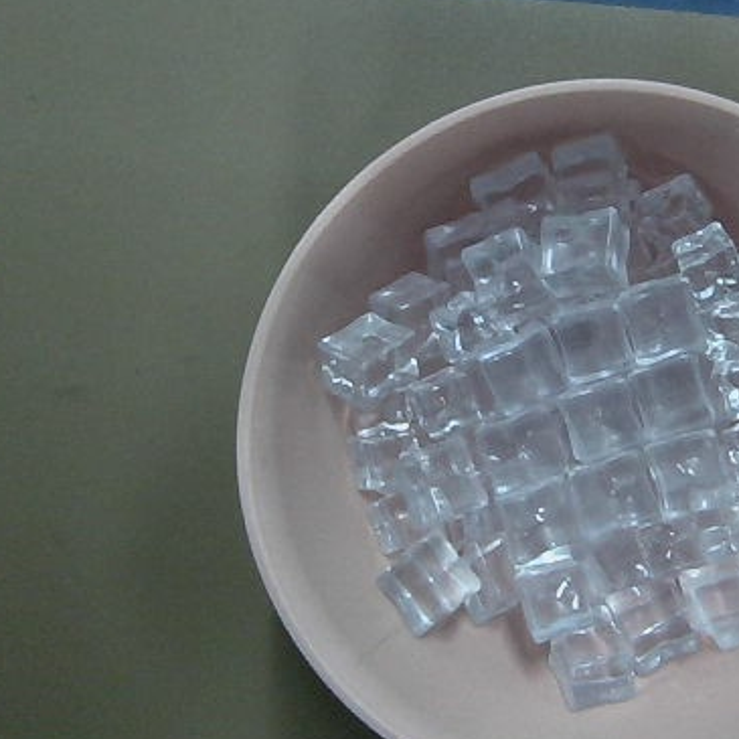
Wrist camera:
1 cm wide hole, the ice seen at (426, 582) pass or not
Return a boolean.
False
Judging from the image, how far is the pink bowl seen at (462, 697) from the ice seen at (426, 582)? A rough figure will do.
4 cm.
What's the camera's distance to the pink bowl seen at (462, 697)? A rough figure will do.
29 cm.
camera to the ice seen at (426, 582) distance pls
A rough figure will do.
31 cm.
